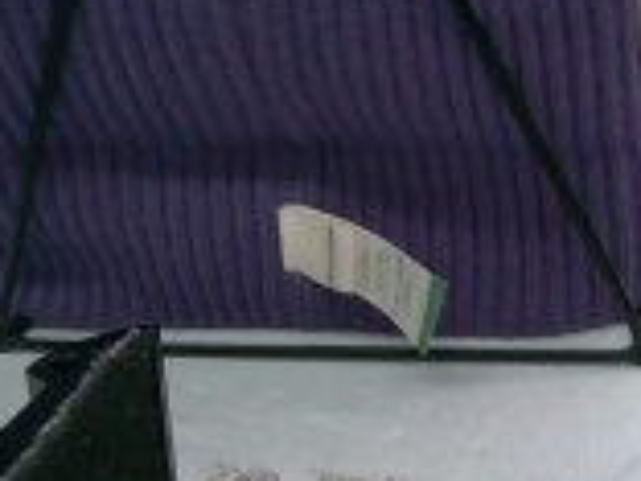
### Could you estimate how far the spot at (532, 339) is from the camera?
I'd estimate 0.249m.

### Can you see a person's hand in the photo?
No, there is no person's hand in view.

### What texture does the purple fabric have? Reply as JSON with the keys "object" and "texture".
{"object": "purple fabric", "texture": "ribbed"}

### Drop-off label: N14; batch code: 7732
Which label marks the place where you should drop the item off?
You should drop the item off at the place labelled N14.

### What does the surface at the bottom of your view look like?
It is a pale, whitish surface with some faint brownish marks near the bottom edge.

